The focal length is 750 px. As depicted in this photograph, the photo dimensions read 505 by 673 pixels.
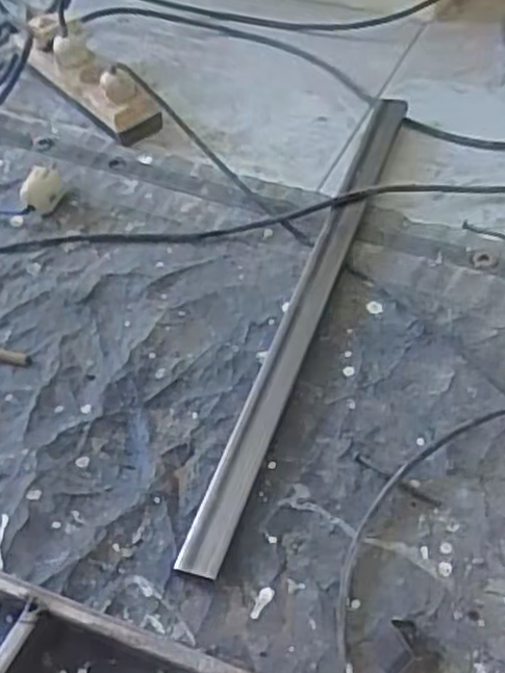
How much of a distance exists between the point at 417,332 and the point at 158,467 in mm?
259

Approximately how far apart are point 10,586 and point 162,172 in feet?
1.689

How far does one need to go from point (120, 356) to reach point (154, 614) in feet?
0.838

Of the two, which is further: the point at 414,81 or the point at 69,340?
the point at 414,81

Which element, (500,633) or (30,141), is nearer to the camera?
(500,633)

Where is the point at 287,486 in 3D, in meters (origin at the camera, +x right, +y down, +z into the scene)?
(0.028, 0.120, 0.584)

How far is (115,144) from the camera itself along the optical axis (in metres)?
0.926

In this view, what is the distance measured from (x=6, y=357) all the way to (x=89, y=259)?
0.137 m

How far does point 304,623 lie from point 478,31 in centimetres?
81.1

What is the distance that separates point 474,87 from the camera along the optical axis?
3.019 ft

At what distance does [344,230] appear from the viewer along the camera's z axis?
2.484 feet

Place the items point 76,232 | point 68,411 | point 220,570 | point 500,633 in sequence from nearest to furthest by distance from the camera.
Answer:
point 500,633 < point 220,570 < point 68,411 < point 76,232

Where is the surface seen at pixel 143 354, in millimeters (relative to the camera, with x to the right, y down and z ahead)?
(-98, 19, 700)

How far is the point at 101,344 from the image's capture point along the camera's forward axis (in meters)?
0.723

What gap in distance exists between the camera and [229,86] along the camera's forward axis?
986mm

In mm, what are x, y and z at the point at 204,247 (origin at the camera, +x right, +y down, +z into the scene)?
(-46, -87, 792)

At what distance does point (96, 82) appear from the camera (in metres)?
0.934

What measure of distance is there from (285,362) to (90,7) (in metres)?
0.633

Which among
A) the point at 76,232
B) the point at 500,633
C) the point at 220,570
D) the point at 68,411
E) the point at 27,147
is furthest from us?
the point at 27,147

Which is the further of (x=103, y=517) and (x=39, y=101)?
(x=39, y=101)

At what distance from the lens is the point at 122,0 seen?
1068mm

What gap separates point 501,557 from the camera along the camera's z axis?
0.516 metres

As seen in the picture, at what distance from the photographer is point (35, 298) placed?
772mm
